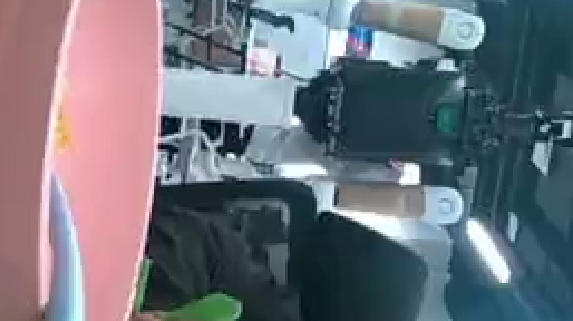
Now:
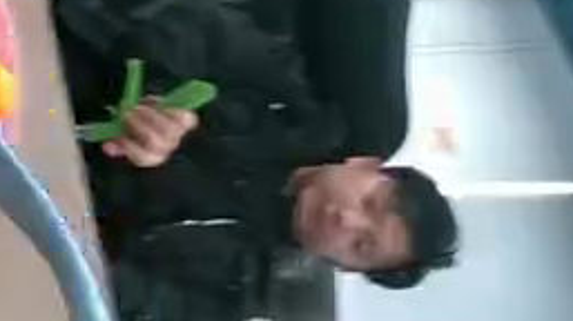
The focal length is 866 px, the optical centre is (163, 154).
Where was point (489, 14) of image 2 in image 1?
hidden
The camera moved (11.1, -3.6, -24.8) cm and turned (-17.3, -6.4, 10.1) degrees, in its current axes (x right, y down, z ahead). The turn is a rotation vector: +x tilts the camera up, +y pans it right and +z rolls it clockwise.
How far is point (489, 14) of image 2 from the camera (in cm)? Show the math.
In image 1: hidden, so can't triangulate
Depth by eye ≈ 748.4 cm
